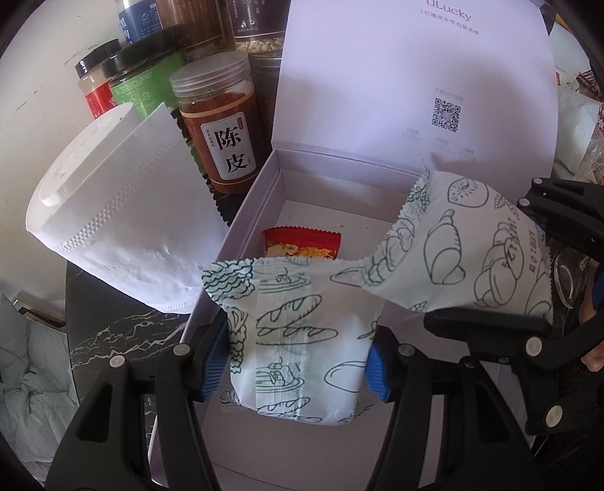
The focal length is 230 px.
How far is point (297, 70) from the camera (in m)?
0.12
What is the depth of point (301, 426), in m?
0.11
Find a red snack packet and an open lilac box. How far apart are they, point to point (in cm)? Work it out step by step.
Red snack packet: pixel (302, 246), depth ≈ 15.0 cm
Open lilac box: pixel (264, 181), depth ≈ 14.2 cm
Offset in the image plane ≈ 4.7 cm
Depth offset = 15.0 − 14.2 = 0.8 cm
Straight-line distance = √(offset in the image plane² + depth offset²) = √(4.7² + 0.8²) = 4.8 cm
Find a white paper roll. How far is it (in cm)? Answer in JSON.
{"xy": [113, 212], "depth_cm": 6.5}
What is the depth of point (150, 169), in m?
0.07
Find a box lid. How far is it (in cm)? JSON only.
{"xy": [415, 76], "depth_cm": 10.2}
